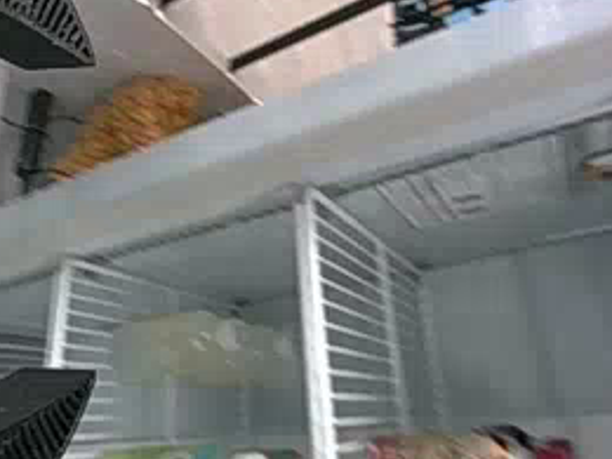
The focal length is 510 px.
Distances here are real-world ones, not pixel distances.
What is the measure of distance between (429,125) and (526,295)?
0.365 m

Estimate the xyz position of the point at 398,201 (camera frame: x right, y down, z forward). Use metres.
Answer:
(0.083, -0.026, 0.462)

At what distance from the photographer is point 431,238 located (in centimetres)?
56.8

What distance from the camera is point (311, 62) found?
205.4cm

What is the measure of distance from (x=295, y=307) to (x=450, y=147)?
1.432 feet

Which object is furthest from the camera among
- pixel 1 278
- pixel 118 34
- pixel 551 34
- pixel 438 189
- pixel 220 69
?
pixel 220 69

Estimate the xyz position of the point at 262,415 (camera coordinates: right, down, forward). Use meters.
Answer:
(-0.063, 0.267, 0.738)

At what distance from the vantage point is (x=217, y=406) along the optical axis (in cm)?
70.3

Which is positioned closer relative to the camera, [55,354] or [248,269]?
[55,354]

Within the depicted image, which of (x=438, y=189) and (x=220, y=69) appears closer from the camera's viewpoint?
(x=438, y=189)

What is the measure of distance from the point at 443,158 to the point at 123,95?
1129 mm

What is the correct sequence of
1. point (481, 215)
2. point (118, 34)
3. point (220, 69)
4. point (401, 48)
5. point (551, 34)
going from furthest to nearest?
point (220, 69) → point (118, 34) → point (481, 215) → point (401, 48) → point (551, 34)

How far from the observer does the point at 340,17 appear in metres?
1.325

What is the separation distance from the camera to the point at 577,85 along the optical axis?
318 mm

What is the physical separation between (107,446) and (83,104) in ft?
3.955

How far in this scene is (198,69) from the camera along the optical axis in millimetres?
1357

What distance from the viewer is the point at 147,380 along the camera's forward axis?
1.800ft

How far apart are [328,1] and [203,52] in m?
1.384

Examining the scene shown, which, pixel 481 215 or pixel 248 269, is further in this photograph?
pixel 248 269

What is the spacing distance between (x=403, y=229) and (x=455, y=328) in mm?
191

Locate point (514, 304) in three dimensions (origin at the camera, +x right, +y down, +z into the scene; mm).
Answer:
(250, 91, 631)

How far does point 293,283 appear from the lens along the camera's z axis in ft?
2.280

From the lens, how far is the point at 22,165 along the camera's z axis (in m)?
1.348
